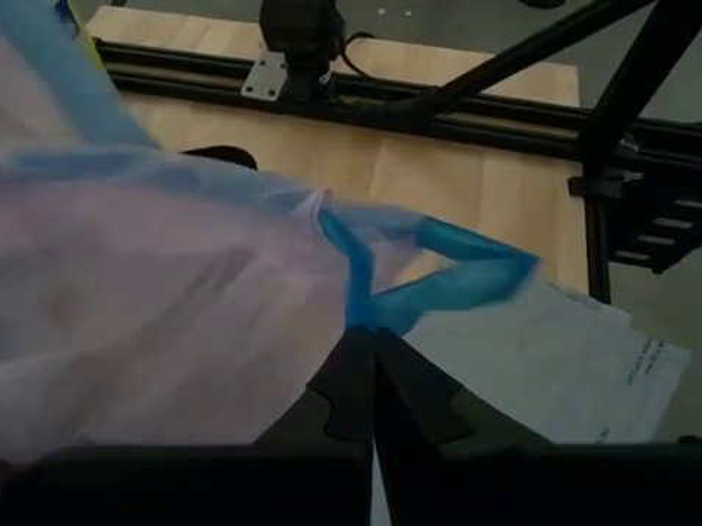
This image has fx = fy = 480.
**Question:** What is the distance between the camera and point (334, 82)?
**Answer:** Somewhere near 0.631 m.

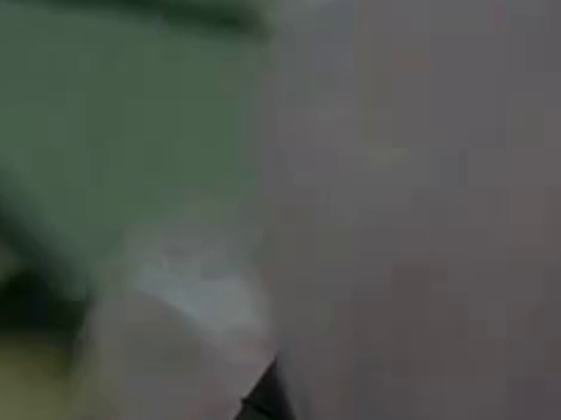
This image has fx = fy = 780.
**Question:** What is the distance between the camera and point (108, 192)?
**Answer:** Somewhere near 1.362 m.

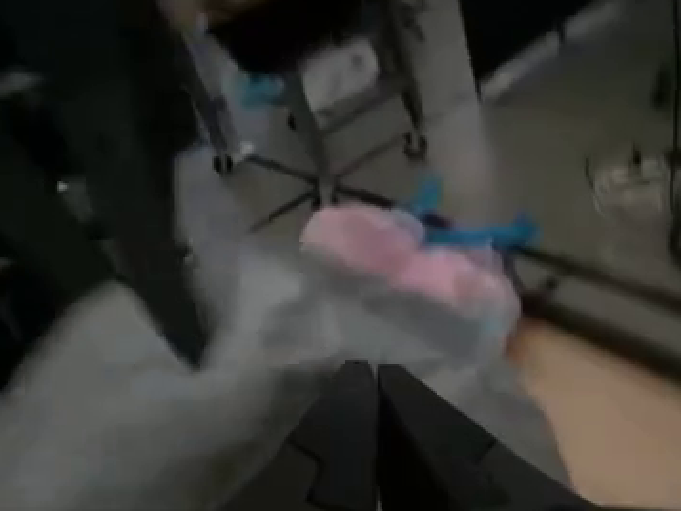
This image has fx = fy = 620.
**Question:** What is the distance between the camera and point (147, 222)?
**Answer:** Somewhere near 0.145 m.

